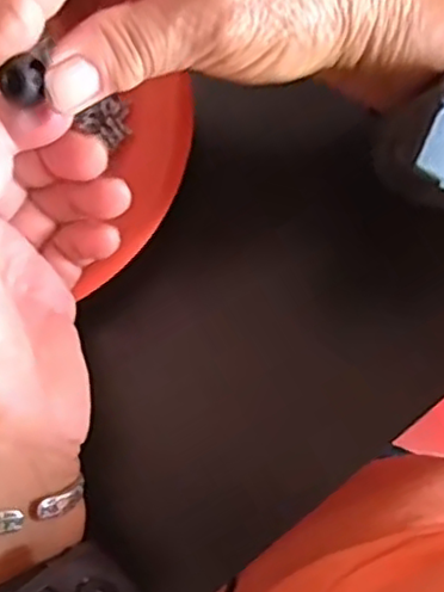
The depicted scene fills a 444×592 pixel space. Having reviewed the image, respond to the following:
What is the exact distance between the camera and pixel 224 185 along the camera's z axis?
415mm

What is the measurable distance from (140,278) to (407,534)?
0.198 metres

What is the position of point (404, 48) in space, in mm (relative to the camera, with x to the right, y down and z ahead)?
(62, -83, 271)

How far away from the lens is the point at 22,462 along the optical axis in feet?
0.742

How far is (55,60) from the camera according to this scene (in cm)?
23.9

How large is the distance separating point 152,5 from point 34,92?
4.5 cm

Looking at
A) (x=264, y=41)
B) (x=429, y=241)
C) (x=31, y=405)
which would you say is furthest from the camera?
(x=429, y=241)

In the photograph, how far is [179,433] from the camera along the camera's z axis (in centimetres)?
41.3

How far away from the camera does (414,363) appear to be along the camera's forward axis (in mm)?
398

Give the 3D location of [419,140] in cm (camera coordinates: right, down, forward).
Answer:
(6.5, -5.0, 25.9)

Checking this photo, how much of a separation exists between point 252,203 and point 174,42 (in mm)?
176

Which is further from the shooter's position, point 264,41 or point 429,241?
point 429,241

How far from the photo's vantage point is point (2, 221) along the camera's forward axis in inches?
10.67

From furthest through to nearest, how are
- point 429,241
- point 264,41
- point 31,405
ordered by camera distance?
point 429,241
point 264,41
point 31,405

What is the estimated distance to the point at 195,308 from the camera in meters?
0.424

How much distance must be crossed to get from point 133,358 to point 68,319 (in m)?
0.137

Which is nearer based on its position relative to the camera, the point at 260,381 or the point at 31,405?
the point at 31,405

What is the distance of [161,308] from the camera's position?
42.3 centimetres

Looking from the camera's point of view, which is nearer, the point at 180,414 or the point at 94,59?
the point at 94,59

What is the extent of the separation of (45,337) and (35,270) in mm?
32

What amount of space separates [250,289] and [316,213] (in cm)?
5.5

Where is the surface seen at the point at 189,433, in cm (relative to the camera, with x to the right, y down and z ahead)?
(-1.9, 7.8, 41.4)

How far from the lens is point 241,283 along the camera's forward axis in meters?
0.422
